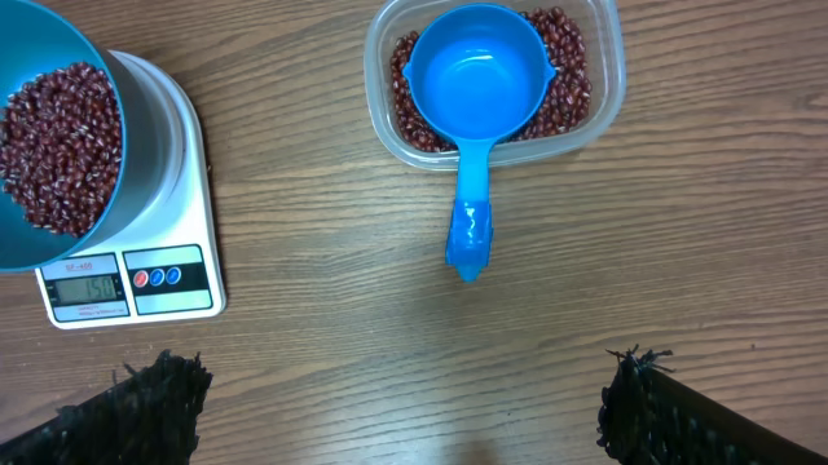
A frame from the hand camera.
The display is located 36.8 centimetres from the end effector's fingertips.
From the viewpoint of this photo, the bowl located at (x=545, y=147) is 26.2 centimetres away.
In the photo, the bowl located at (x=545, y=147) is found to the right of the gripper.
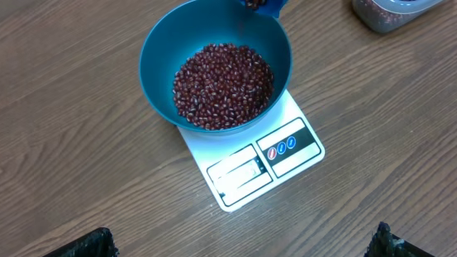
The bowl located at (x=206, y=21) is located 31.2 centimetres from the end effector's fingertips.
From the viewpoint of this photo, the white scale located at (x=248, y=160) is 34.3 centimetres away.
